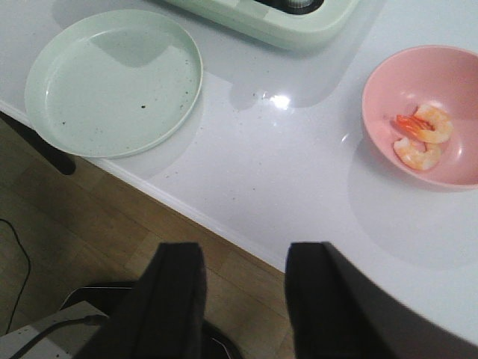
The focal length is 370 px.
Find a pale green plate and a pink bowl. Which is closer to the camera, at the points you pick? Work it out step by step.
Pale green plate: at (113, 85), depth ≈ 40.3 cm
Pink bowl: at (437, 76), depth ≈ 34.0 cm
Compare the depths: 34.0 < 40.3
Closer: pink bowl
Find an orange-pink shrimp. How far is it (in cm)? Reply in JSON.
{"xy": [430, 125], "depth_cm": 34.6}
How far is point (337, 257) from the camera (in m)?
0.097
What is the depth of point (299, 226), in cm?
33.1
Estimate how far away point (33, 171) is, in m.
1.325
